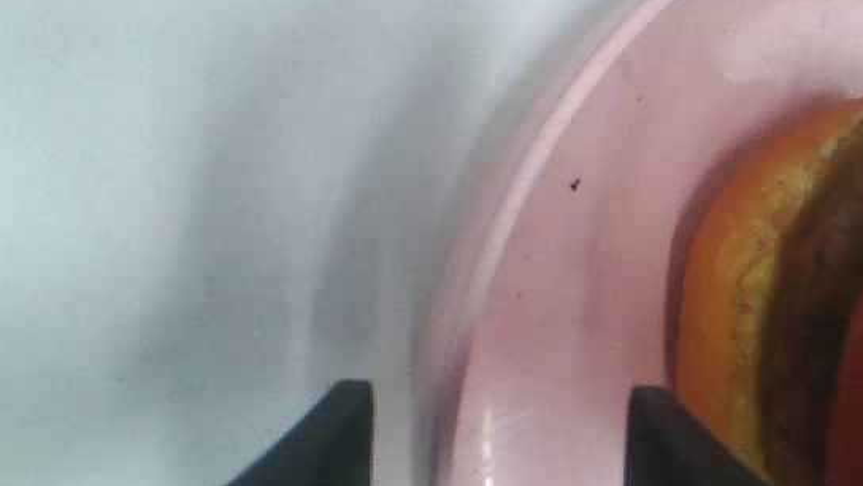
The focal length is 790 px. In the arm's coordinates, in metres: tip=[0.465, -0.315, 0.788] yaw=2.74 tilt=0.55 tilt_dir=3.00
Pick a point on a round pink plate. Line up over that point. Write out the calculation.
Round pink plate: at (556, 361)
Where the gripper would land: (446, 389)
Error right in the picture: about 0.024 m
Error up in the picture: about -0.001 m
Picture right, in the arm's axes = (cos(yaw), sin(yaw)) = (cos(2.74), sin(2.74)) = (-0.920, 0.391)
Picture up, in the arm's axes = (-sin(yaw), cos(yaw)) = (-0.391, -0.920)
Move = error right * picture right + error up * picture up = 0.024 * (-0.920, 0.391) + (-0.001) * (-0.391, -0.920) = (-0.022, 0.010) m
Target = tip + move = (0.465, -0.315) + (-0.022, 0.010) = (0.443, -0.305) m
Length of the move = sqrt((-0.022)^2 + 0.010^2) = 0.024 m
Lined up to begin with (within 0.02 m)? 0.024 >= 0.02, so no
